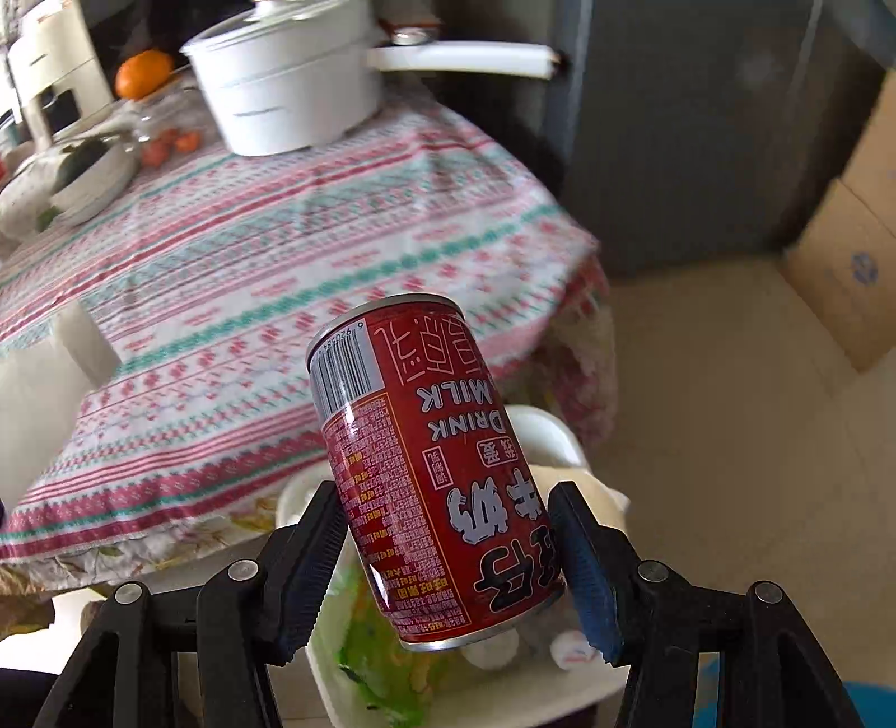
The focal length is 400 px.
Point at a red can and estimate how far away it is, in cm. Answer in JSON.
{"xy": [449, 524], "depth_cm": 8.7}
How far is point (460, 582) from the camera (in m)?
0.084
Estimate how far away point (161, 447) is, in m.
0.224
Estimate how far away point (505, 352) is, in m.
0.262
